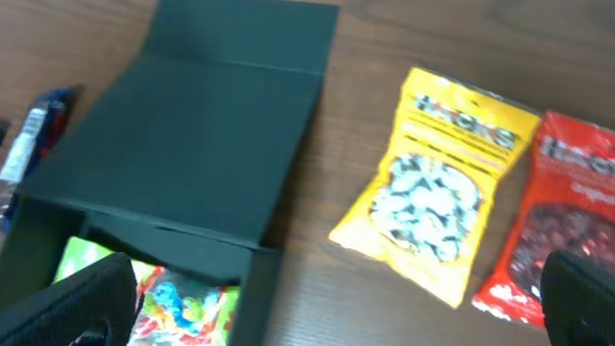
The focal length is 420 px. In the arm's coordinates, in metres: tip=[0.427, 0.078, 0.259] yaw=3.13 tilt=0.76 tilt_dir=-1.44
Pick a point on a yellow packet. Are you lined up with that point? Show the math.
Yellow packet: pixel (414, 223)
Where the gripper would land if it went straight down: (376, 276)
Error right in the picture ≈ 0.033 m
Error up in the picture ≈ 0.039 m
Picture right, in the arm's axes = (cos(yaw), sin(yaw)) = (cos(3.13), sin(3.13)) = (-1.000, 0.012)
Picture up, in the arm's axes = (-sin(yaw), cos(yaw)) = (-0.012, -1.000)
Move = error right × picture right + error up × picture up = 0.033 × (-1.000, 0.012) + 0.039 × (-0.012, -1.000) = (-0.033, -0.039) m
Target = tip + move = (0.427, 0.078) + (-0.033, -0.039) = (0.394, 0.039) m
Distance to move = √((-0.033)² + (-0.039)²) = 0.051 m
Lined up (within 0.02 m)? 0.051 ≥ 0.02, so no
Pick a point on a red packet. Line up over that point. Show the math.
Red packet: pixel (606, 192)
Where the gripper would land if it went straight down: (376, 276)
Error right in the picture ≈ 0.176 m
Error up in the picture ≈ 0.060 m
Picture right, in the arm's axes = (cos(yaw), sin(yaw)) = (cos(3.13), sin(3.13)) = (-1.000, 0.012)
Picture up, in the arm's axes = (-sin(yaw), cos(yaw)) = (-0.012, -1.000)
Move = error right × picture right + error up × picture up = 0.176 × (-1.000, 0.012) + 0.060 × (-0.012, -1.000) = (-0.177, -0.058) m
Target = tip + move = (0.427, 0.078) + (-0.177, -0.058) = (0.250, 0.020) m
Distance to move = √((-0.177)² + (-0.058)²) = 0.186 m
Already lined up (within 0.02 m)? 0.186 ≥ 0.02, so no
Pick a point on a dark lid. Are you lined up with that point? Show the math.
Dark lid: pixel (174, 158)
Where the gripper would land if it went straight down: (376, 276)
Error right in the picture ≈ -0.158 m
Error up in the picture ≈ 0.089 m
Picture right, in the arm's axes = (cos(yaw), sin(yaw)) = (cos(3.13), sin(3.13)) = (-1.000, 0.012)
Picture up, in the arm's axes = (-sin(yaw), cos(yaw)) = (-0.012, -1.000)
Move = error right × picture right + error up × picture up = -0.158 × (-1.000, 0.012) + 0.089 × (-0.012, -1.000) = (0.157, -0.091) m
Target = tip + move = (0.427, 0.078) + (0.157, -0.091) = (0.584, -0.013) m
Distance to move = √(0.157² + (-0.091)²) = 0.181 m
Lined up (within 0.02 m)? 0.181 ≥ 0.02, so no
